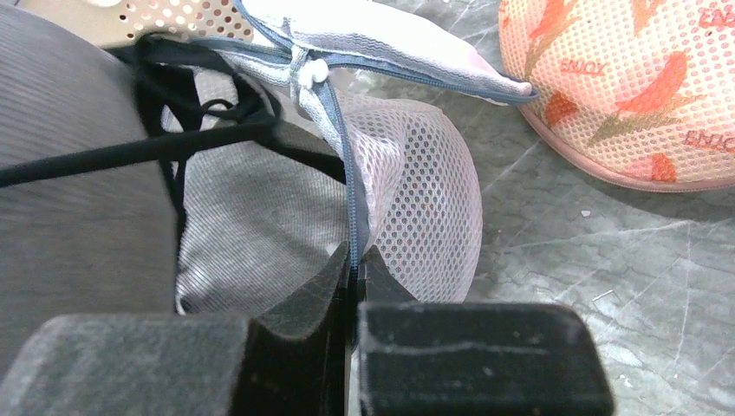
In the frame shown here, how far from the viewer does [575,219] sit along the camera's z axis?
0.213 metres

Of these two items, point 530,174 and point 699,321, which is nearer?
point 699,321

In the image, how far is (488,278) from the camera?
23.3 centimetres

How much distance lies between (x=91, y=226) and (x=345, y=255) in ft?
0.255

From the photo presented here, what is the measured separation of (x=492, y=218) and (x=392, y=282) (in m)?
0.154

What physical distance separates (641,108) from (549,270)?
9.6cm

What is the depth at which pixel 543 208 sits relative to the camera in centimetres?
22.2

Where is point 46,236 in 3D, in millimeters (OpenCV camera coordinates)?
(-90, 8, 102)

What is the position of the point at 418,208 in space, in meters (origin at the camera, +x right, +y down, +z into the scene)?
(0.018, 0.001, 0.156)

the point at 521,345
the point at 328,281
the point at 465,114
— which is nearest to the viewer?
the point at 521,345

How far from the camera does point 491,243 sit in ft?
0.769

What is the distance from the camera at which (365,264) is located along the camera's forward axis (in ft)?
0.375

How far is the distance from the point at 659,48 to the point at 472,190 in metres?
0.099

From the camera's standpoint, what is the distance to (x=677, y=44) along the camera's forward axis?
0.155m

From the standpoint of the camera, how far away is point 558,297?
0.211 metres

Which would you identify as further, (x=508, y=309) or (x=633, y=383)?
(x=633, y=383)

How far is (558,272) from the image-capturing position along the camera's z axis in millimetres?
213
